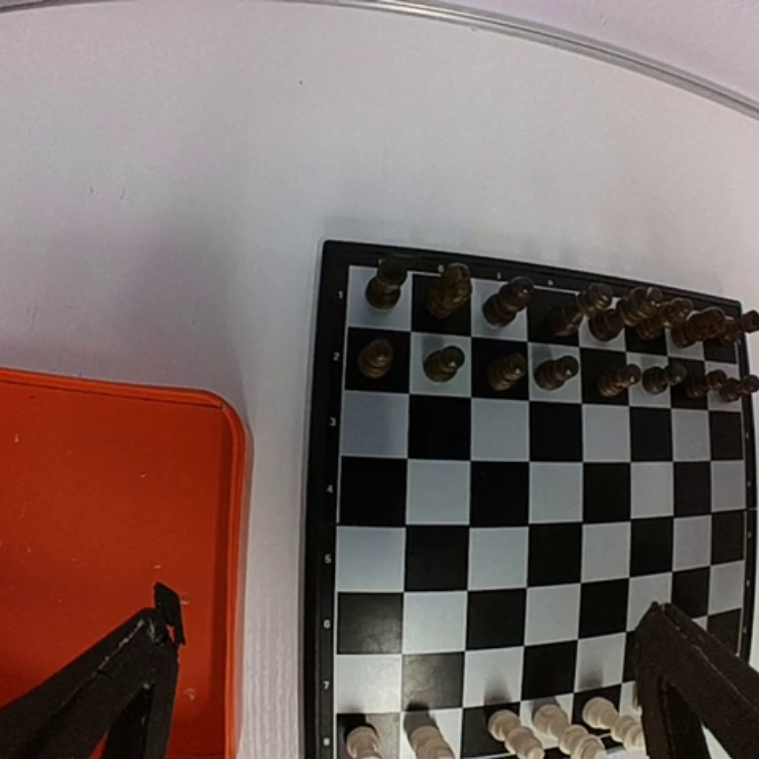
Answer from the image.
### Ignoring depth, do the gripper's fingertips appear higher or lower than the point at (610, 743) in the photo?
higher

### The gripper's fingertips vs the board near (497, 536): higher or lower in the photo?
lower

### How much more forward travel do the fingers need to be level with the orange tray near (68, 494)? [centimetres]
~11.9 centimetres

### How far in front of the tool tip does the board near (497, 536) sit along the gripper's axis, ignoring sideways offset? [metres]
~0.134 metres

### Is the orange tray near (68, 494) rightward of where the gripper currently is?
nope

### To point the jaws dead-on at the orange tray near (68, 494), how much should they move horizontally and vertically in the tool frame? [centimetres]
left by 17.1 centimetres and down by 6.8 centimetres

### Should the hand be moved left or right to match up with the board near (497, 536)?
right

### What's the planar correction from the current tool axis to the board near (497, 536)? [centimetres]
right by 4.5 centimetres and down by 9.6 centimetres

